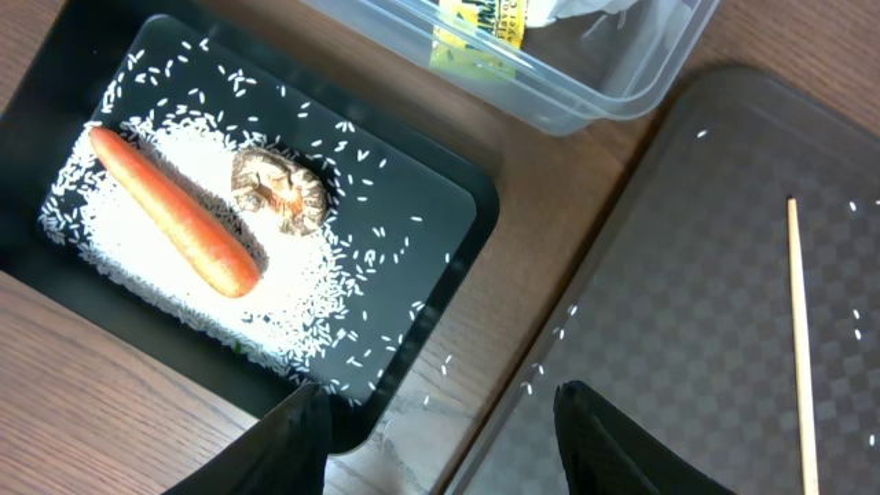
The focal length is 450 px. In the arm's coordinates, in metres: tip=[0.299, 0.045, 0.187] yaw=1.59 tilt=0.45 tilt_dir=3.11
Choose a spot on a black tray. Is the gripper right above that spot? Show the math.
Black tray: at (80, 59)
Going straight down, the gripper lands at: (434, 298)
Error right in the picture ≈ -0.216 m
Error up in the picture ≈ 0.146 m
Picture right, in the arm's axes = (cos(yaw), sin(yaw)) = (cos(1.59), sin(1.59)) = (-0.019, 1.000)
Picture up, in the arm's axes = (-sin(yaw), cos(yaw)) = (-1.000, -0.019)
Move = error right · picture right + error up · picture up = -0.216 · (-0.019, 1.000) + 0.146 · (-1.000, -0.019) = (-0.142, -0.219) m
Target = tip + move = (0.299, 0.045) + (-0.142, -0.219) = (0.157, -0.174) m
Distance to move = √((-0.142)² + (-0.219)²) = 0.261 m
Lined up (within 0.02 m)? 0.261 ≥ 0.02, so no
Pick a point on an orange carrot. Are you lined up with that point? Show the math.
Orange carrot: at (212, 249)
Going straight down, the gripper lands at: (434, 298)
Error right in the picture ≈ -0.130 m
Error up in the picture ≈ 0.032 m
Picture right, in the arm's axes = (cos(yaw), sin(yaw)) = (cos(1.59), sin(1.59)) = (-0.019, 1.000)
Picture up, in the arm's axes = (-sin(yaw), cos(yaw)) = (-1.000, -0.019)
Move = error right · picture right + error up · picture up = -0.130 · (-0.019, 1.000) + 0.032 · (-1.000, -0.019) = (-0.030, -0.131) m
Target = tip + move = (0.299, 0.045) + (-0.030, -0.131) = (0.269, -0.086) m
Distance to move = √((-0.030)² + (-0.131)²) = 0.134 m
Lined up (within 0.02 m)? 0.134 ≥ 0.02, so no
